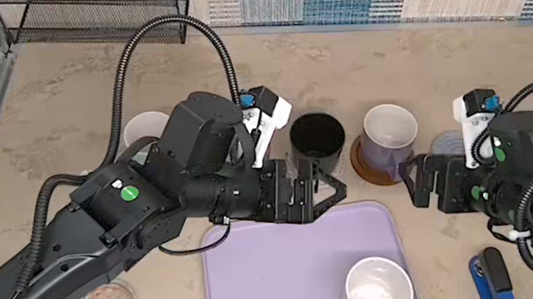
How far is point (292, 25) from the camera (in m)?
1.269
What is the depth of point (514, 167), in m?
0.601
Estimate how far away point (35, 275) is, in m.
0.458
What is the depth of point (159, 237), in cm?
52.3
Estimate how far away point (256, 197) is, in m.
0.617
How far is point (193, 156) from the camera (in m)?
0.541
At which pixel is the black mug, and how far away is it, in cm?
(311, 129), 94.2 cm
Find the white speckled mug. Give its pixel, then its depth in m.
(379, 290), 0.866 m
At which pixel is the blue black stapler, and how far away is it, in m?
(494, 284), 0.848 m
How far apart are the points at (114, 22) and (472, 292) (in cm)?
84.8
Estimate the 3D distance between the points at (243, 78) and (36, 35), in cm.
45.9
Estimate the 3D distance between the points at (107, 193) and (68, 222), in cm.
4.0
